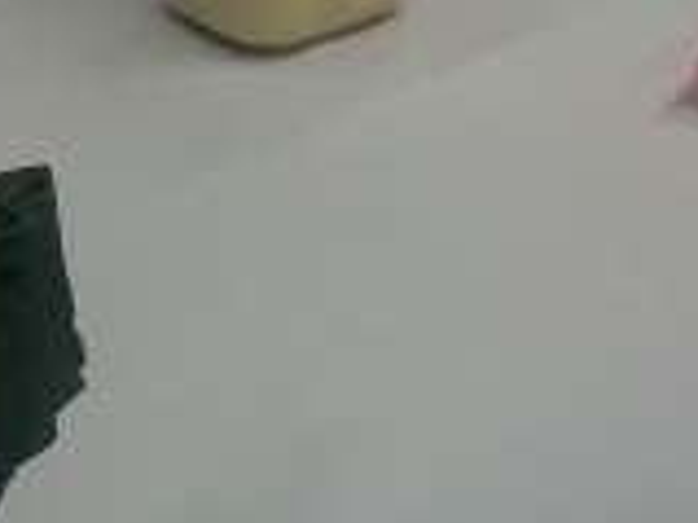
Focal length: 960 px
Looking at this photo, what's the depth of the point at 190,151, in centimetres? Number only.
29.8
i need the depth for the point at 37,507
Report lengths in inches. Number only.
7.6
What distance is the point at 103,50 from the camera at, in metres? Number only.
0.357
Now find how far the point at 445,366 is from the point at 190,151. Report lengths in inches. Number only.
4.8
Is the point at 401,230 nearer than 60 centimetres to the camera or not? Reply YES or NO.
YES
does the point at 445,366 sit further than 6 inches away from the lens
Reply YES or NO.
YES
